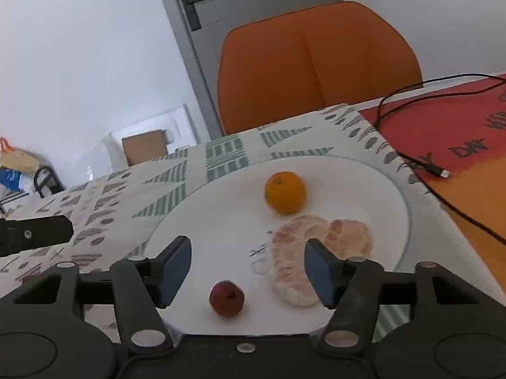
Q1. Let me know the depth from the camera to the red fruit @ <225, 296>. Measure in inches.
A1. 8.1in

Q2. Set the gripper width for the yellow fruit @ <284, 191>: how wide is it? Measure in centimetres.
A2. 3.7cm

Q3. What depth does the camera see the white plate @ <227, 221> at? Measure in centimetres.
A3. 30.1cm

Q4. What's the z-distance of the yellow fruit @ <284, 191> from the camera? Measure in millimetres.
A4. 284mm

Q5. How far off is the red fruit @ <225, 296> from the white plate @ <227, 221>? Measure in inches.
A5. 4.0in

